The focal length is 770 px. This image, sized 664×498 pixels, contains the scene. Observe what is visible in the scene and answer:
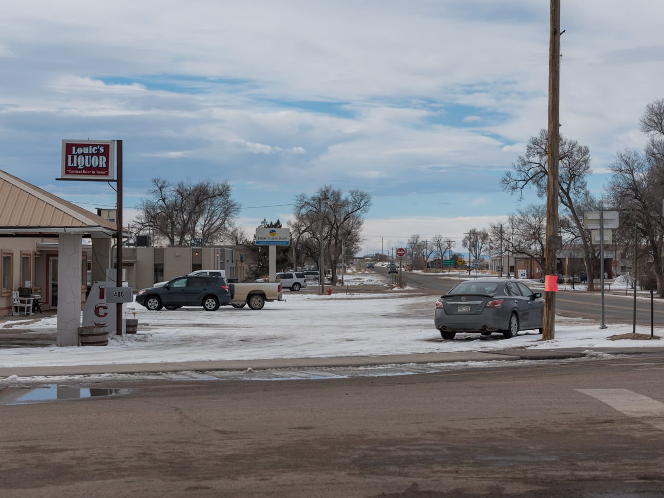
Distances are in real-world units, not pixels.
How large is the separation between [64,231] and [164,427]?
9749 millimetres

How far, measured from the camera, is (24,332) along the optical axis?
20.7 metres

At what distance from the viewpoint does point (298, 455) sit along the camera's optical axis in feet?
21.4

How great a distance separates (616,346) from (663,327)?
225 inches

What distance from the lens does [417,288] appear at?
6797 centimetres

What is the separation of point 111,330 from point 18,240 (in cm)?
1307

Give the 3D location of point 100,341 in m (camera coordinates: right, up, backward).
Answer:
(-5.13, -2.04, -17.13)

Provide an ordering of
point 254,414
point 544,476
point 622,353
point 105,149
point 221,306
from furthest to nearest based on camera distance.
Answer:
1. point 221,306
2. point 105,149
3. point 622,353
4. point 254,414
5. point 544,476

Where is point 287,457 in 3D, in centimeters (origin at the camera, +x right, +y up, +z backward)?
(-37, -176, -646)

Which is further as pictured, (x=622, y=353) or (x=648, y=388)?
(x=622, y=353)

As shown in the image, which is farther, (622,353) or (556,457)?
(622,353)

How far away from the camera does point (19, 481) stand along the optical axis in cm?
576

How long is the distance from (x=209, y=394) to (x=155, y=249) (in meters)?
59.1

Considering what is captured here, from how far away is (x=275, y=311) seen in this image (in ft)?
111

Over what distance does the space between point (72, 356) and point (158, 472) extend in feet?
32.4

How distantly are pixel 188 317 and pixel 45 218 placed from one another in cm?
1223

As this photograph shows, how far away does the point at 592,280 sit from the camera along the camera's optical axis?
6983 cm

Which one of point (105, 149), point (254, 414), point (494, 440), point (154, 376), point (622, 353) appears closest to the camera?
point (494, 440)

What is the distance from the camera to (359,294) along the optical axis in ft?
184

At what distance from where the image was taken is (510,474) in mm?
5852

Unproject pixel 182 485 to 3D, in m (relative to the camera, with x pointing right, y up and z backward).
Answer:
(-1.09, -1.73, -5.63)

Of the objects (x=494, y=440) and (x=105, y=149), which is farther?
(x=105, y=149)

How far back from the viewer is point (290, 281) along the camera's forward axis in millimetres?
67541
